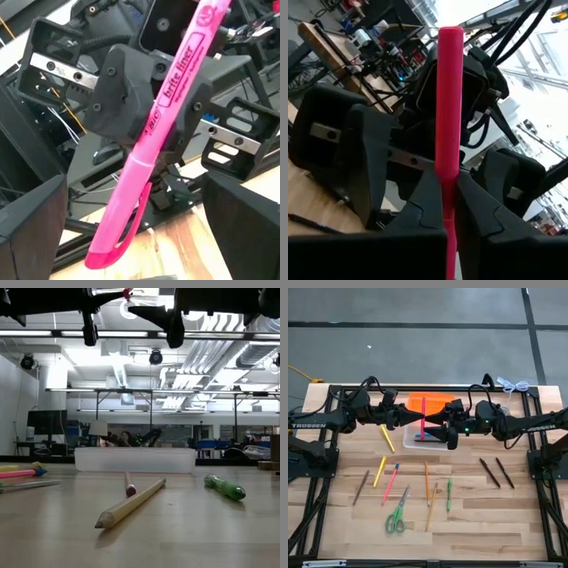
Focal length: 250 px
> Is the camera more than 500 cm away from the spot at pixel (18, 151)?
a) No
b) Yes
a)
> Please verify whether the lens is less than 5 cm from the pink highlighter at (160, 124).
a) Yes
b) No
b)
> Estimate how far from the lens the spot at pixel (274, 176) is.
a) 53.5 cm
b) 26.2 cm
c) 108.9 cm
a)
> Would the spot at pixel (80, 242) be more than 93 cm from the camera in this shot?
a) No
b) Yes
a)
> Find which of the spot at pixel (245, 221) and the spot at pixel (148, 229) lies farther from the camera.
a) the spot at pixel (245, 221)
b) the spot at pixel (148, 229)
b)
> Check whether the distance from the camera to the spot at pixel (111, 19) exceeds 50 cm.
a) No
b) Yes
a)
